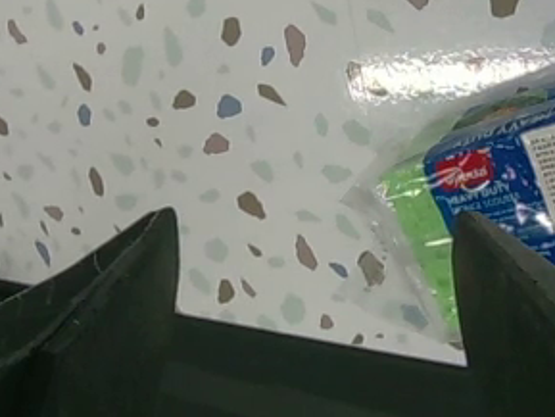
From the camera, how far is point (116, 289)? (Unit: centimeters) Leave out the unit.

10.9

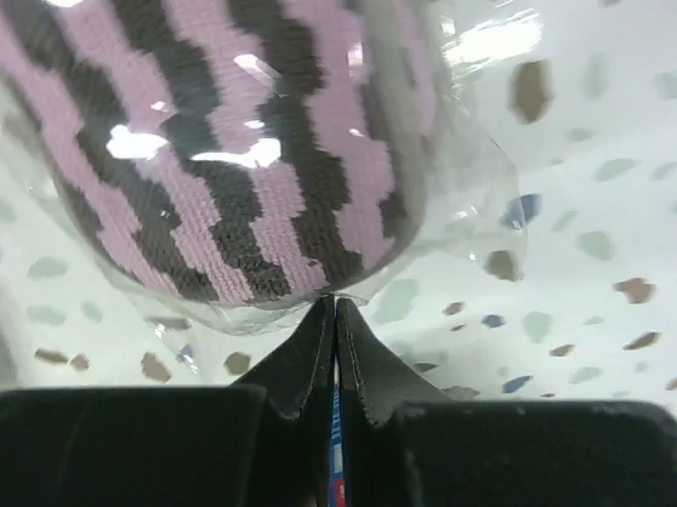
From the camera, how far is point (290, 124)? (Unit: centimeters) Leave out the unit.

9.7

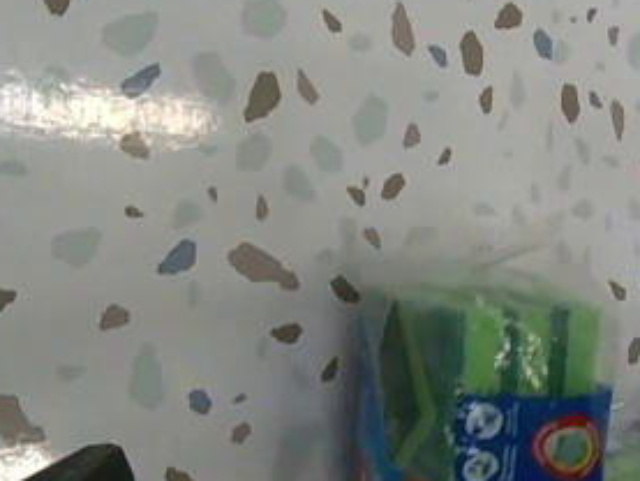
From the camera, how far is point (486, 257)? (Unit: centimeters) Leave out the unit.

39.6

